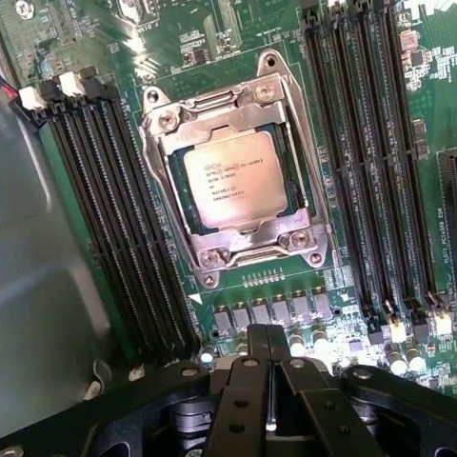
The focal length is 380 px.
### check: width of the cpu at (232,178) < 1.8 centimetres?
no

### What's the distance to the silver metal socket bracket at (223,249) from the camera position? In cm, please.
18.9

### Depth of the cpu at (232,178) from the viewer? In cm, please.
17.5

